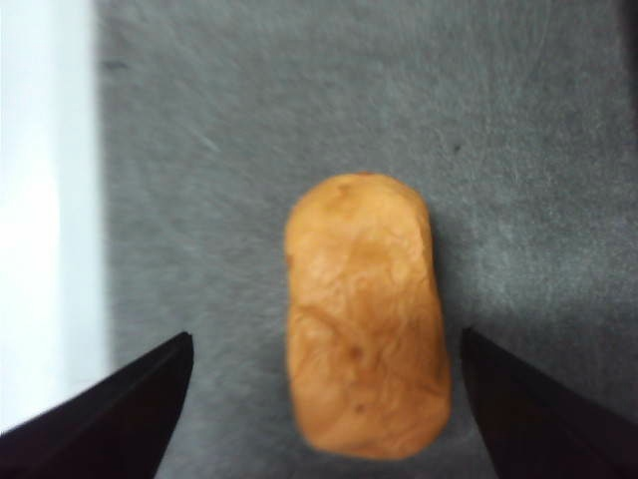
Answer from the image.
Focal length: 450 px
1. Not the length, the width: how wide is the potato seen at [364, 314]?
~0.046 m
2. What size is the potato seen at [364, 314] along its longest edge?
~0.084 m
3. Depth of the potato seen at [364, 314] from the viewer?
~0.125 m
